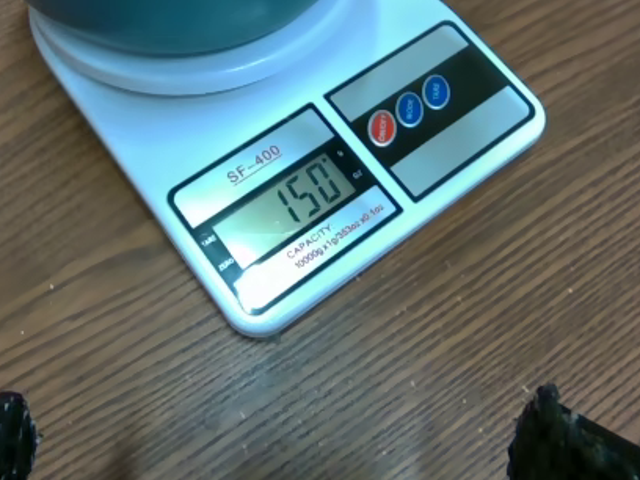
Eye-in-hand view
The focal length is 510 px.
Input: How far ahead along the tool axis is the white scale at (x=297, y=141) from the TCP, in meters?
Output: 0.118 metres
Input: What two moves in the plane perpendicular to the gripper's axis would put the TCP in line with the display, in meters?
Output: right 0.009 metres and up 0.007 metres
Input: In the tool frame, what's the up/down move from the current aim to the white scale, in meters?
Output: up 0.022 metres
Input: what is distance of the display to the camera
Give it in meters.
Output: 0.185 metres
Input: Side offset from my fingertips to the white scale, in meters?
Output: right 0.006 metres
